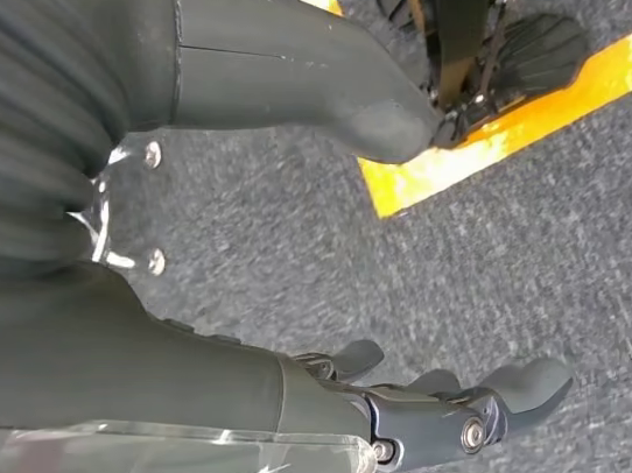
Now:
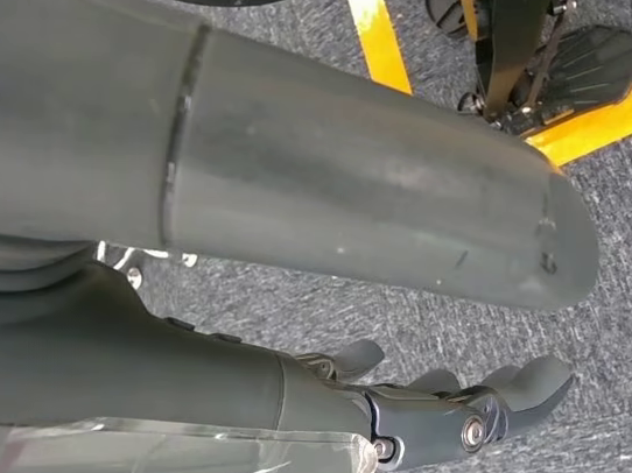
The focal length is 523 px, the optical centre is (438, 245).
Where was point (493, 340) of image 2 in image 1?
[463, 324]
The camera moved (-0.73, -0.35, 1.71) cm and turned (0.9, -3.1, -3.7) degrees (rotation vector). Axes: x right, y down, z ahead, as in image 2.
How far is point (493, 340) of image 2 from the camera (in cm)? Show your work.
Same point in image 1: (463, 324)
Lens distortion: small
With the camera's turn undone = (463, 324) rotated by (-0.9, 3.1, 3.7) degrees = (486, 335)
Parallax in x = 486 - 493 = -7 px, too small to triangulate
Estimated depth ~ 60.0 cm
